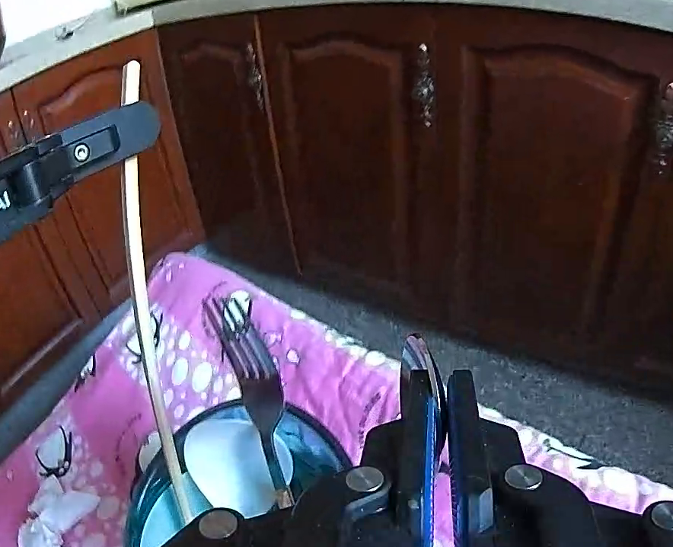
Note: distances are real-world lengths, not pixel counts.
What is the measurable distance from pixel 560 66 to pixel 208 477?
67.8 centimetres

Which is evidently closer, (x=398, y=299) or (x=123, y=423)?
(x=123, y=423)

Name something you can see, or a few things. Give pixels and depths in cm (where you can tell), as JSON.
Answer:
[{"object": "cup", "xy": [228, 464], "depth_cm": 21.7}, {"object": "spoon", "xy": [423, 354]}, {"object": "chopstick", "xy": [140, 274]}, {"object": "fork", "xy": [258, 388], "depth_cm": 20.4}]

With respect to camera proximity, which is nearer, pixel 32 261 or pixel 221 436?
pixel 221 436

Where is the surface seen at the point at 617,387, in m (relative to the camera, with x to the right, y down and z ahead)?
(0.601, 0.256, 0.868)

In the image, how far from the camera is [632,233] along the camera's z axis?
2.172 feet

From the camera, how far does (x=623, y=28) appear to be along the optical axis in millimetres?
494

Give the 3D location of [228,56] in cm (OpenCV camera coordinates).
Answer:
(-26.4, -48.2, 96.9)

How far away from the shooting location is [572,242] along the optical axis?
0.746 meters

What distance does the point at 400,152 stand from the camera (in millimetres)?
858

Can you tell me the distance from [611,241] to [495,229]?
0.220 metres

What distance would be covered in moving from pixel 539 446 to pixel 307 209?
2.980 feet

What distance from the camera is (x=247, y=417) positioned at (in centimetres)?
20.9

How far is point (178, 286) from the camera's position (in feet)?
1.483

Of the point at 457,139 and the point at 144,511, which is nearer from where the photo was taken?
the point at 144,511

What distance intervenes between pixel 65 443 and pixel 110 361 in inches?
3.79

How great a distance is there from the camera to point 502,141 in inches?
28.41

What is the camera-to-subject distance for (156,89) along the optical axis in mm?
1135
